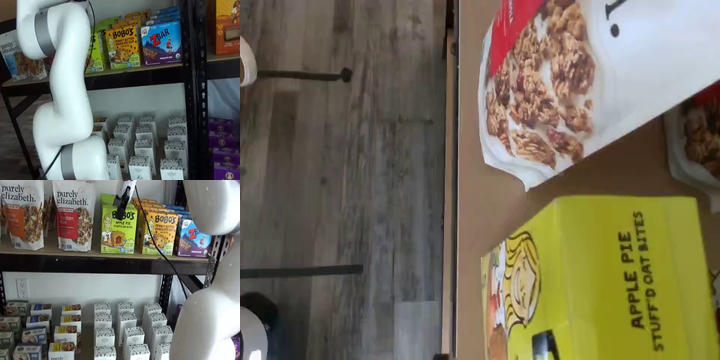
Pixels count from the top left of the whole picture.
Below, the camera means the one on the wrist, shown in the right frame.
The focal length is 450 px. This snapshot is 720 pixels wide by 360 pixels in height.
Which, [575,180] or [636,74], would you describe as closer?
[636,74]

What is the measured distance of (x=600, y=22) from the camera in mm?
171

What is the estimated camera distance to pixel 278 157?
1.03 meters

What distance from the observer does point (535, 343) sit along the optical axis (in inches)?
6.21

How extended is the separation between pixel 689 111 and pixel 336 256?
85.0cm

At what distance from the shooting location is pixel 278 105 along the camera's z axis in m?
1.07

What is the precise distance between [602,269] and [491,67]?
0.17 m

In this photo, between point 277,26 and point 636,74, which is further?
point 277,26

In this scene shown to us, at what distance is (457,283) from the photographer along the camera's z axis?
282mm

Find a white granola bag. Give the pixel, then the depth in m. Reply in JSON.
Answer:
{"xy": [569, 82], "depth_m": 0.198}

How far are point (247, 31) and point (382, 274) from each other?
69.4 centimetres

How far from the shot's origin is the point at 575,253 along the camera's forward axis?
0.14 metres

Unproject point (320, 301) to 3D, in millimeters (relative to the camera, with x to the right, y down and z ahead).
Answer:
(-347, 237, 951)

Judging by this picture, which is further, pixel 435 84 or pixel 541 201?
pixel 435 84

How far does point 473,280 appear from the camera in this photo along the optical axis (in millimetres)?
283

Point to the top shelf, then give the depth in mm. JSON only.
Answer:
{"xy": [468, 209], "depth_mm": 296}

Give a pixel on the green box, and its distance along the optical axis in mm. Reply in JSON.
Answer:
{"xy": [607, 278], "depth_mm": 136}

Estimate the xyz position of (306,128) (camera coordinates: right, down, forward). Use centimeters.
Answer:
(-41.8, -13.9, 106.1)

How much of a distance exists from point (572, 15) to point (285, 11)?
1.17 m

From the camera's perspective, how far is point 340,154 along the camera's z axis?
105.0 cm
